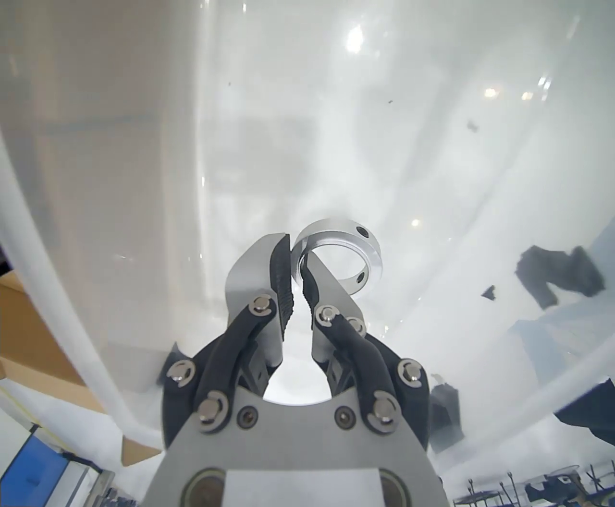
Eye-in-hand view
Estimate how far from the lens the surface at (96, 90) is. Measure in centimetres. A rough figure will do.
8 centimetres

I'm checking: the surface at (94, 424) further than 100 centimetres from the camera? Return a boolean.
true

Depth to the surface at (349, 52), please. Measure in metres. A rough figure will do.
0.10 metres

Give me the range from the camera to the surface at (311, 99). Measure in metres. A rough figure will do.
0.11 metres

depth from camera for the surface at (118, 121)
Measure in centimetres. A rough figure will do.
9 centimetres

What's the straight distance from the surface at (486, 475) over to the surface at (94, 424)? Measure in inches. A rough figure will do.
170 inches

